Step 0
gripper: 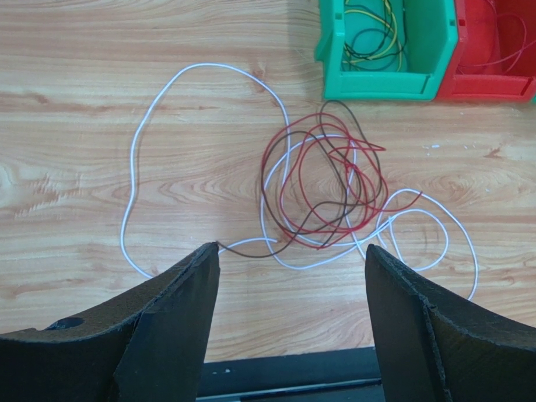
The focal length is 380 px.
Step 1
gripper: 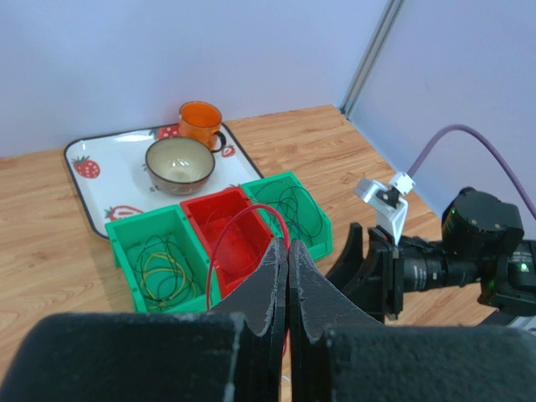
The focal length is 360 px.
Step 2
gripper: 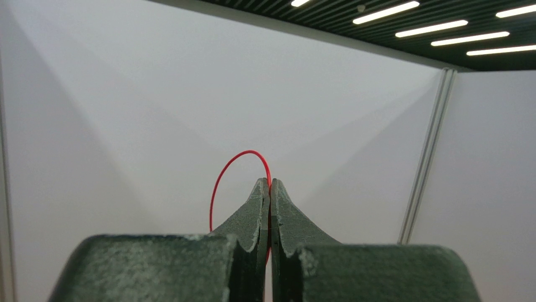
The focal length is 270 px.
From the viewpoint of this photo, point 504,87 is 80.0 cm away.
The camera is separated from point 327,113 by 82.8 cm.
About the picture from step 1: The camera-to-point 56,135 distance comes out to 72.8 cm.
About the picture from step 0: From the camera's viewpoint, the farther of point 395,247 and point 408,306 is point 395,247.
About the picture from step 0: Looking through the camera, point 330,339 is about 37.8 cm away.
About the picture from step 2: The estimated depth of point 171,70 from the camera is 65.6 cm.
